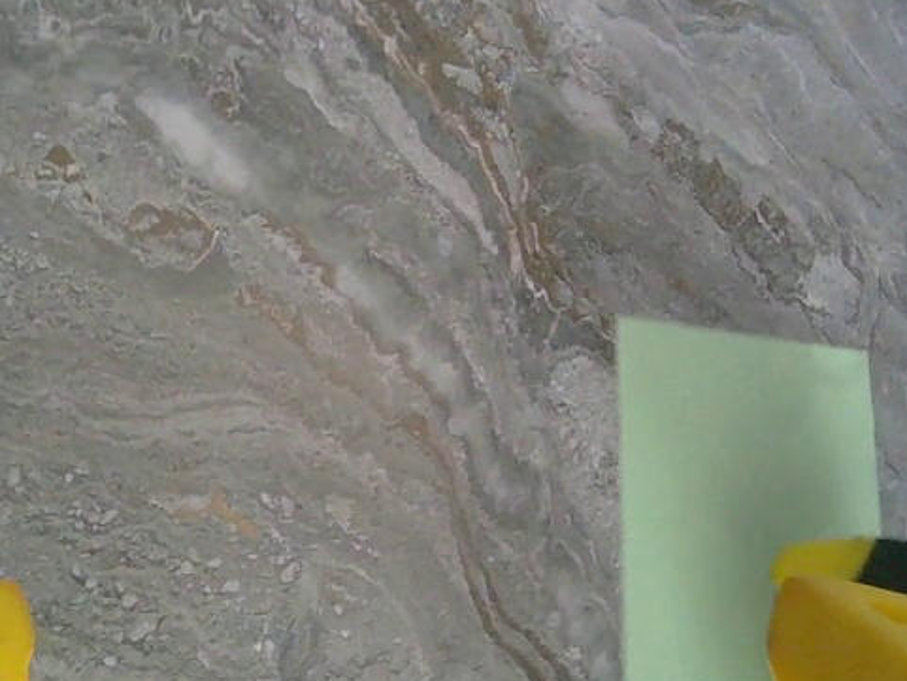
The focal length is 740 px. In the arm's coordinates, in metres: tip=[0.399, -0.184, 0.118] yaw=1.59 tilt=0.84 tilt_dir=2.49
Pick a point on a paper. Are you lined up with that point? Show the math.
Paper: pixel (747, 442)
Where the gripper would land if it went straight down: (158, 555)
Error right in the image ≈ 0.245 m
Error up in the image ≈ 0.032 m
Image right, in the arm's axes = (cos(yaw), sin(yaw)) = (cos(1.59), sin(1.59)) = (-0.019, 1.000)
Image up, in the arm's axes = (-sin(yaw), cos(yaw)) = (-1.000, -0.019)
Move = error right × image right + error up × image up = 0.245 × (-0.019, 1.000) + 0.032 × (-1.000, -0.019) = (-0.037, 0.244) m
Goal = tip + move = (0.399, -0.184) + (-0.037, 0.244) = (0.362, 0.060) m
Length of the move = √((-0.037)² + 0.244²) = 0.247 m
Lined up (within 0.02 m)? 0.247 ≥ 0.02, so no
